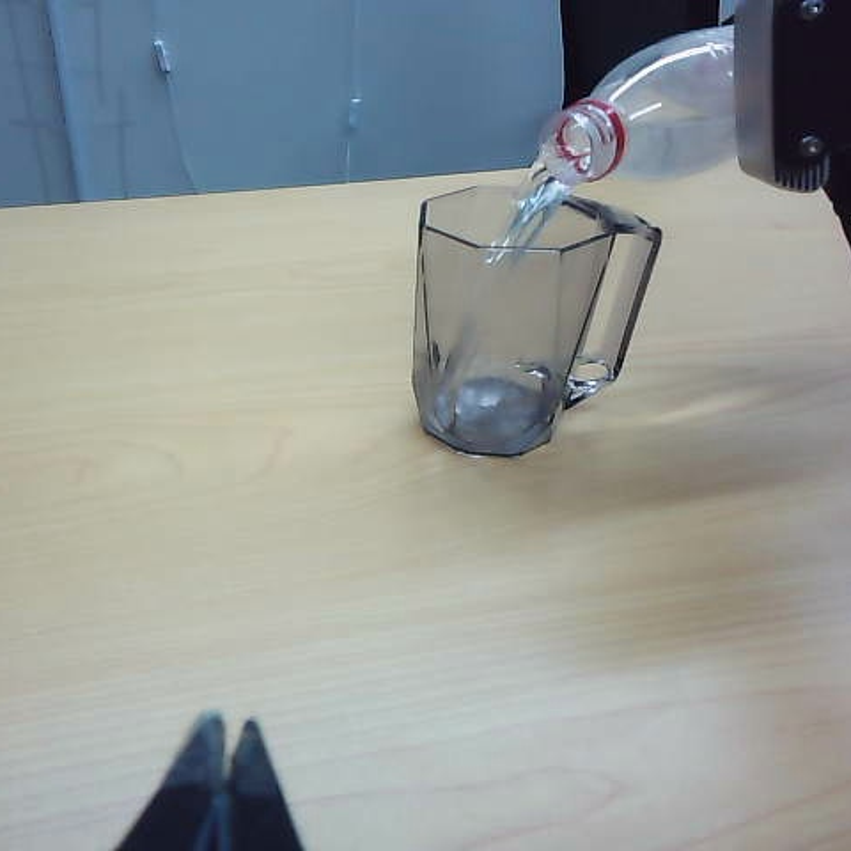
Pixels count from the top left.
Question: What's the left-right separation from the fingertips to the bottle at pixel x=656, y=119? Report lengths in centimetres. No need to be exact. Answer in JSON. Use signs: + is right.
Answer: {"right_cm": 14}

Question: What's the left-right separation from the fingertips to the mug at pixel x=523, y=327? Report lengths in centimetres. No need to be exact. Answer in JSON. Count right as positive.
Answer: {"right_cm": 9}

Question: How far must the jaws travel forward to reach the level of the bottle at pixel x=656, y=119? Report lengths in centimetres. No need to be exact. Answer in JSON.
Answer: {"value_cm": 27}

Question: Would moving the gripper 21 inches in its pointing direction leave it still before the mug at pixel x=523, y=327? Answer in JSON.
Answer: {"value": false}

